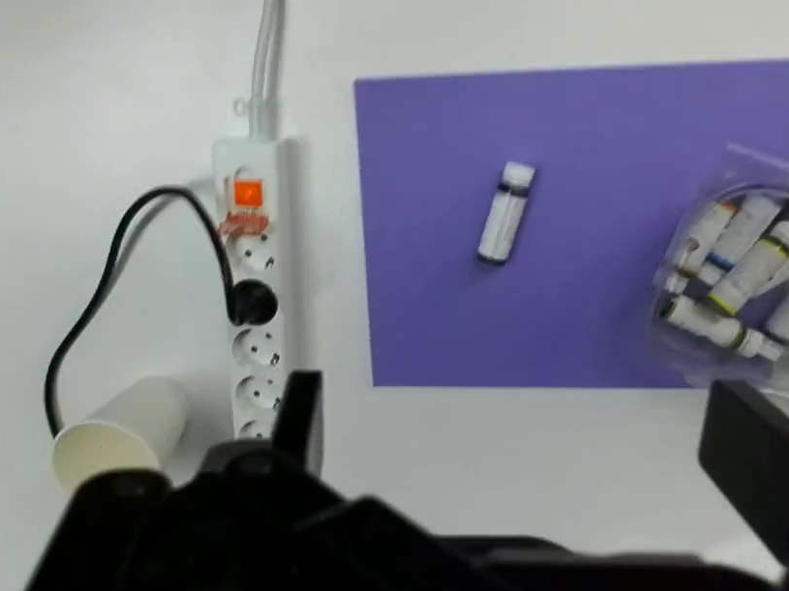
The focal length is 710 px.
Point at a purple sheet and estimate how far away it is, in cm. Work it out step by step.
Pixel: (604, 209)
Endpoints: (582, 69), (596, 387)
Span in pixels = √((596 − 582)² + (387 − 69)²) = 318 px
Actual span ≈ 25.6 cm
Distance from the camera = focal length × actual span / span in pixels = 710 × 25.6 / 318 = 57.2 cm
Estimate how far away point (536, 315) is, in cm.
58.5
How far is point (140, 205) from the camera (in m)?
0.55
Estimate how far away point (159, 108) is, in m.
0.55
